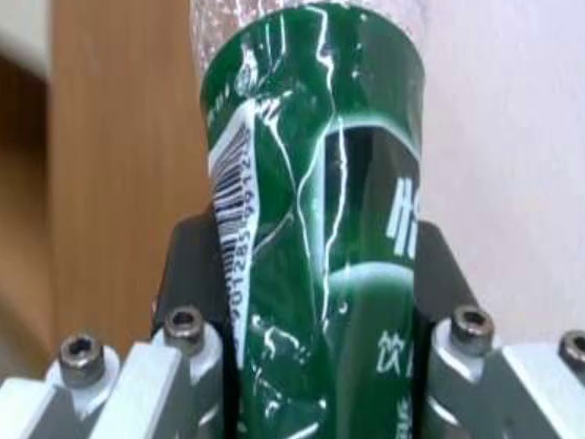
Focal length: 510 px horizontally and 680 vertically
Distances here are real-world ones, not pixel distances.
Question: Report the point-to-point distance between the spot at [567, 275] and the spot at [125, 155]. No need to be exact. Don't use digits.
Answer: four hundred fifty-three millimetres

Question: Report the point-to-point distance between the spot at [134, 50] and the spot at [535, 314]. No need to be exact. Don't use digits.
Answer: four hundred fifty-nine millimetres

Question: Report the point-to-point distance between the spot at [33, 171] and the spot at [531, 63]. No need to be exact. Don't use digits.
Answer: six hundred seventy-eight millimetres

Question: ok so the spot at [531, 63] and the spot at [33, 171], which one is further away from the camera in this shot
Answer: the spot at [33, 171]

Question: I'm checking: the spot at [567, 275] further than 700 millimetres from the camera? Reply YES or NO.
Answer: NO

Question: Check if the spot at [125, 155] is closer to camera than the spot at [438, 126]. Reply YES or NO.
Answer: YES

